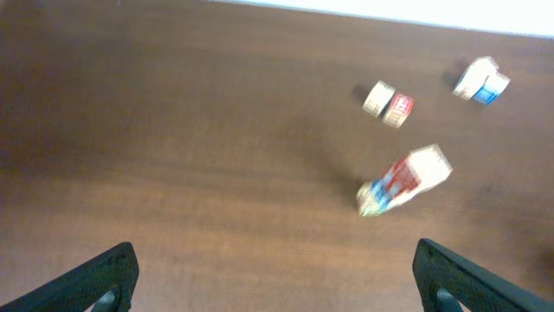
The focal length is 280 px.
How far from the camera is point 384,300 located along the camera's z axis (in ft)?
1.11

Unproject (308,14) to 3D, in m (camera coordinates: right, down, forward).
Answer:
(0.062, -0.291, 0.573)

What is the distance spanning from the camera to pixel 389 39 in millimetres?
556

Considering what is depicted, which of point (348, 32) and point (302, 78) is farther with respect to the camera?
point (348, 32)

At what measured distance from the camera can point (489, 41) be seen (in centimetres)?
57.8

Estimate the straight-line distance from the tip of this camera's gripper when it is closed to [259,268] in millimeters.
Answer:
272

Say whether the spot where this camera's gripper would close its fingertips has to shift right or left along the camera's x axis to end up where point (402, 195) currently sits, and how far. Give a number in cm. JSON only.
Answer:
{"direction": "right", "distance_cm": 12.4}

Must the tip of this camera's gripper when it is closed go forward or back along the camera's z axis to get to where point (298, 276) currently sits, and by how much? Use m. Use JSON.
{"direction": "forward", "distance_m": 0.250}

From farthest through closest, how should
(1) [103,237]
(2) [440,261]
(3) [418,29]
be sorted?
(3) [418,29]
(1) [103,237]
(2) [440,261]

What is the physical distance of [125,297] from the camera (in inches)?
3.47

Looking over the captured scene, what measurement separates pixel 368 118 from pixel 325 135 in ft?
0.27

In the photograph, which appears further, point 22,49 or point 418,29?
point 418,29

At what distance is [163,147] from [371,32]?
1.488 ft

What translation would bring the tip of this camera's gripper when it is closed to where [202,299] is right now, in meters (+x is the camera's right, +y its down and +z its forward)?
(-0.088, 0.133, 0.230)

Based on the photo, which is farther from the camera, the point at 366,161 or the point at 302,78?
the point at 302,78

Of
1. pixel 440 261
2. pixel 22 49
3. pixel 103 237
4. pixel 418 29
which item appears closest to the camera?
pixel 440 261

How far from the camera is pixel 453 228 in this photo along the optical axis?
0.39 metres

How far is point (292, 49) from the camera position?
20.57 inches

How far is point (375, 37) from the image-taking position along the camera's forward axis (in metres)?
0.56

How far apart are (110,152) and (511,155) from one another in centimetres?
61.9

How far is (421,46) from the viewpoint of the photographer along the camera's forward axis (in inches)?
21.79

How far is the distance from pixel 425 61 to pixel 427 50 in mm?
32

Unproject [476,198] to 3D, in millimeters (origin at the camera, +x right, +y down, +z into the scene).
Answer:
(292, 62, 410)

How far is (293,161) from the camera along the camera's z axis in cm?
41.6

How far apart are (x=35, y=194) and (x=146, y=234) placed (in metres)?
0.16

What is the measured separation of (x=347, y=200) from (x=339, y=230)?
4.4 cm

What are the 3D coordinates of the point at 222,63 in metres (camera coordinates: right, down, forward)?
(-0.098, -0.163, 0.495)
